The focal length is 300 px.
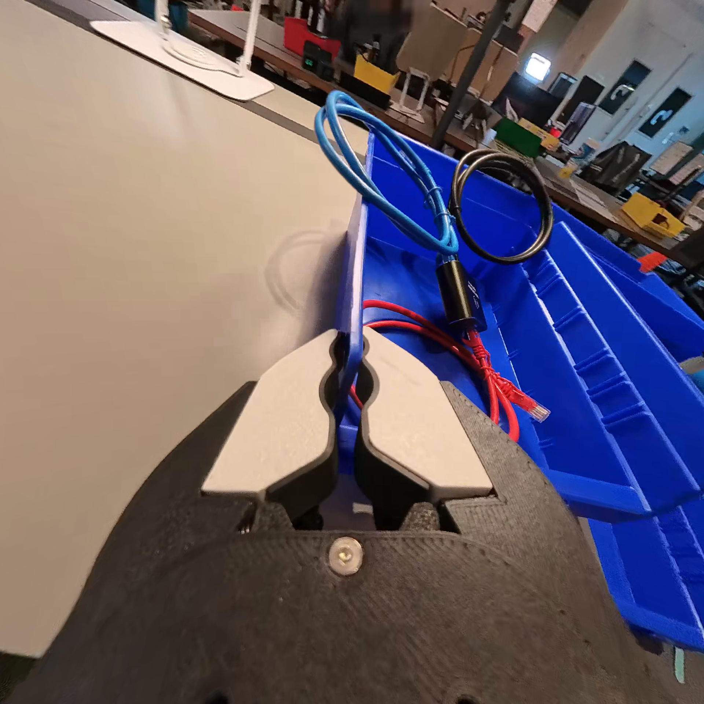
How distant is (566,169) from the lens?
66.85 inches

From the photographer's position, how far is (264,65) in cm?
151.3

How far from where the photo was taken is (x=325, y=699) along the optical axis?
37mm

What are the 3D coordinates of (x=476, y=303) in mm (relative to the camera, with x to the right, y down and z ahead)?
(107, -42, 254)

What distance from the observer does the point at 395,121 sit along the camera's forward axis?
1404 millimetres

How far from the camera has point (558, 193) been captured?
152.0 cm

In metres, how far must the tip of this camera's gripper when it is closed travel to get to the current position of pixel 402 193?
0.240

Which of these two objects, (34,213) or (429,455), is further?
(34,213)

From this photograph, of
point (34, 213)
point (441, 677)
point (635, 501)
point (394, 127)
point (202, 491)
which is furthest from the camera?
point (394, 127)

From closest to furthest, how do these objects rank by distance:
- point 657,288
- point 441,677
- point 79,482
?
point 441,677, point 79,482, point 657,288

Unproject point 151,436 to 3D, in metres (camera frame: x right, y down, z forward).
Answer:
(-0.105, 0.044, 0.154)

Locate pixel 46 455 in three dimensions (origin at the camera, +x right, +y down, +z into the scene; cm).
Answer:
(-14.0, 4.8, 13.5)

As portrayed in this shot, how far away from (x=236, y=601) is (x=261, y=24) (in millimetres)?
2488

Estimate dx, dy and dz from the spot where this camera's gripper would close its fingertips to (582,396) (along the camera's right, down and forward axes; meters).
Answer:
(0.174, 0.042, 0.078)

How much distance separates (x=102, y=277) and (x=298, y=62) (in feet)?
5.944

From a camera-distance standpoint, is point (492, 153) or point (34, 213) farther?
point (492, 153)

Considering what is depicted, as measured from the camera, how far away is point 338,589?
0.151 feet

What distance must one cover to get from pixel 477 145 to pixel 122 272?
183.0 centimetres

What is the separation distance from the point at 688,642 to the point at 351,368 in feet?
1.173

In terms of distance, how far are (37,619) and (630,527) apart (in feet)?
1.691

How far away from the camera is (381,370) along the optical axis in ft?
0.327

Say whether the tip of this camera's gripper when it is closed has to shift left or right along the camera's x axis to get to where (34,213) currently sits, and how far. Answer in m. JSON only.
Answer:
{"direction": "left", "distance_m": 0.223}

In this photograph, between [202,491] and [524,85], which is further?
[524,85]

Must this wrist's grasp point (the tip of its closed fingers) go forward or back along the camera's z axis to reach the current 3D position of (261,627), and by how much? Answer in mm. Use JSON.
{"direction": "back", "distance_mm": 102}

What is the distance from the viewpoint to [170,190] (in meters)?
0.275

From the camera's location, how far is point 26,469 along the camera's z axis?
0.428 ft

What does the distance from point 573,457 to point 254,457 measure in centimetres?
23.9
